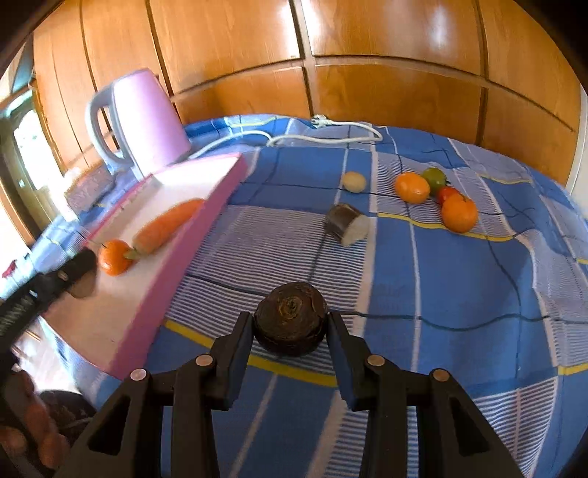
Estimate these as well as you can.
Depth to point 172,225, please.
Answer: 0.213 m
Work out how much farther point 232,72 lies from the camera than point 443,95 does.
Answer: 0.094 m
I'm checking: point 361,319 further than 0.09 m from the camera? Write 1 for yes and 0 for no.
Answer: 1
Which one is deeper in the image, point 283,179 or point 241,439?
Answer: point 283,179
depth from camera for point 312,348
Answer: 0.112 m
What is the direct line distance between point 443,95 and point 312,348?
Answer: 0.516 m
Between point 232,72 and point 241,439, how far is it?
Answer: 0.612 m
